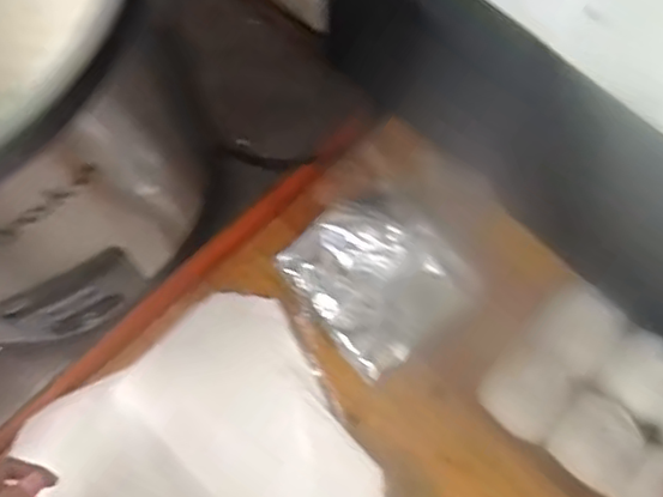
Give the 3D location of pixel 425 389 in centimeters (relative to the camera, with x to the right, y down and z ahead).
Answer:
(9.3, 14.1, 72.7)

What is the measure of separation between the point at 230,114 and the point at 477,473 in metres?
0.448

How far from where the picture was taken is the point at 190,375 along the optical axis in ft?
2.408

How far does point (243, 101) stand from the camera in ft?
2.615

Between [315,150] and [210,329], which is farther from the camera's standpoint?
[315,150]

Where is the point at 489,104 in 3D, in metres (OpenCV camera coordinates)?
(0.181, -0.165, 0.829)

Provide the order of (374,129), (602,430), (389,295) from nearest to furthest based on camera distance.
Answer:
(602,430) → (389,295) → (374,129)

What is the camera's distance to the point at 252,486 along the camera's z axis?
2.331ft

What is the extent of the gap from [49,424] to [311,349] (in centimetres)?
26.2

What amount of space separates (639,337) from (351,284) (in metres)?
0.292

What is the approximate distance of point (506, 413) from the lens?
707 millimetres

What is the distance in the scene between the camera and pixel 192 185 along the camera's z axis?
0.775m

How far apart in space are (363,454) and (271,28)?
478mm

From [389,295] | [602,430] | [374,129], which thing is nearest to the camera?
[602,430]

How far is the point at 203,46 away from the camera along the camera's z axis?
30.92 inches

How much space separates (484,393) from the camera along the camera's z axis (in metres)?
0.714

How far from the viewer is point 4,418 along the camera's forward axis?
0.675m

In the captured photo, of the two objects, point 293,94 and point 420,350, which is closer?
point 420,350

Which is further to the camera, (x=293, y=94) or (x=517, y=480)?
(x=293, y=94)

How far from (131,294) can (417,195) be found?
34.2cm

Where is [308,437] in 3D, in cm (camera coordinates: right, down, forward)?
(-2.2, 18.7, 72.0)

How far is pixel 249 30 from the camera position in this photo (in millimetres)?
817

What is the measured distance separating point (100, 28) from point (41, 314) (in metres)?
0.241
